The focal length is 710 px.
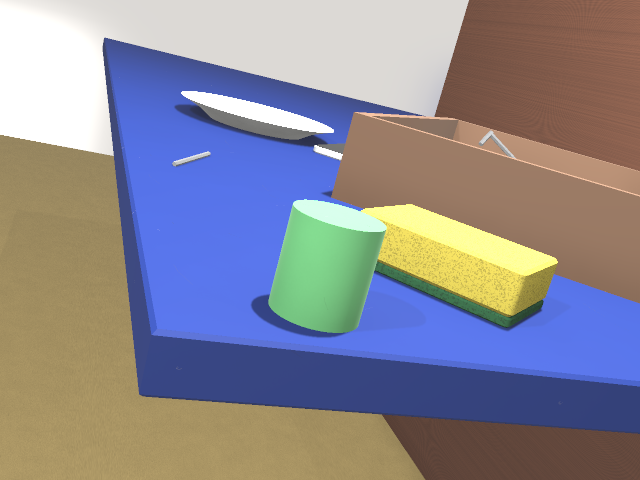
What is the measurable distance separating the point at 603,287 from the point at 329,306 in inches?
11.96

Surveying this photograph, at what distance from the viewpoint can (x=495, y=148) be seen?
907 millimetres

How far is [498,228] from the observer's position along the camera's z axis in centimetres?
55.5

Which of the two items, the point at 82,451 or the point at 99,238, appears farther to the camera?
the point at 99,238

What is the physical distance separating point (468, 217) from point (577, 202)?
8.2cm

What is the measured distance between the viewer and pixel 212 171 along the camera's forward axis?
1.917ft

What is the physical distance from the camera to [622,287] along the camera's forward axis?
1.727 ft

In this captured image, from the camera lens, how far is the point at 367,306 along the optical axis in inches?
14.25

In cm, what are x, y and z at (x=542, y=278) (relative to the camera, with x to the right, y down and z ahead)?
(13.0, 2.2, 41.1)

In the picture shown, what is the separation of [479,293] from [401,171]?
20.8cm

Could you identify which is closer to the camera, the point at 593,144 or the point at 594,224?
the point at 594,224

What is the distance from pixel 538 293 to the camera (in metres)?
0.417

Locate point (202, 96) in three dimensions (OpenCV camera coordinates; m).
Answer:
(-0.159, -0.194, 0.956)

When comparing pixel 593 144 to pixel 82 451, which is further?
pixel 82 451

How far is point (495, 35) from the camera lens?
1.991 m

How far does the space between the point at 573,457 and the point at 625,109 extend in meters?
0.732

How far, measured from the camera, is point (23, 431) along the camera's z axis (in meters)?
1.722
